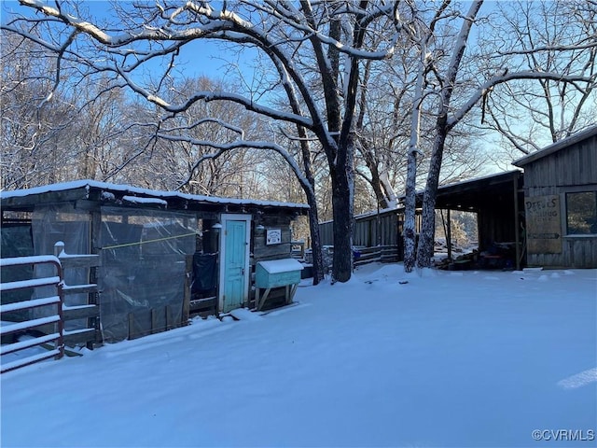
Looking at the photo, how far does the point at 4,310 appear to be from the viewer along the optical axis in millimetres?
3838

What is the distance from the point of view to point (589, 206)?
10797 millimetres

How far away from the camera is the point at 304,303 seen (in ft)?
28.6

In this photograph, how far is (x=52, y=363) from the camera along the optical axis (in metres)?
4.52

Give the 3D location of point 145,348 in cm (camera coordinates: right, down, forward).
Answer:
(-210, 171, 530)

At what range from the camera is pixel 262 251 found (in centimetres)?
844

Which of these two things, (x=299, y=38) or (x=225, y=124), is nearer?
(x=299, y=38)

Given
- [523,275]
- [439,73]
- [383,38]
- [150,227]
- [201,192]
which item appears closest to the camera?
[150,227]

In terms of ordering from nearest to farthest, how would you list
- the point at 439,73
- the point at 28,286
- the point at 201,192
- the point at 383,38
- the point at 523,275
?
the point at 28,286 < the point at 383,38 < the point at 523,275 < the point at 439,73 < the point at 201,192

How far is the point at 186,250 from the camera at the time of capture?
6.70 m

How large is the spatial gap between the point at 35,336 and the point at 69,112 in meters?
13.8

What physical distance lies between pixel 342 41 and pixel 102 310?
10778 millimetres

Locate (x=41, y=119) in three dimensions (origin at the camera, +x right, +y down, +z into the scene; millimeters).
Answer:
(-10149, -4107, 15211)

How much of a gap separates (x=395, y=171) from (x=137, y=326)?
817 inches

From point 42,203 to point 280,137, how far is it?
1252 cm

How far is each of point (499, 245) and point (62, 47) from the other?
16504 millimetres

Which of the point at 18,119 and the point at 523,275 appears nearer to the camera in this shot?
the point at 523,275

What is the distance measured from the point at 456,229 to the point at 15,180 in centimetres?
2987

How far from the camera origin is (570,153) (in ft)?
35.9

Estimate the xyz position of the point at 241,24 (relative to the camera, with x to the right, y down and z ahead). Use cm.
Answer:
(-110, -383, 741)

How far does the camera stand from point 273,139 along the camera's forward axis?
17.0 m

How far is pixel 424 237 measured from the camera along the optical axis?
11773 millimetres

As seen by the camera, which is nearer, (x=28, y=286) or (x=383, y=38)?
(x=28, y=286)
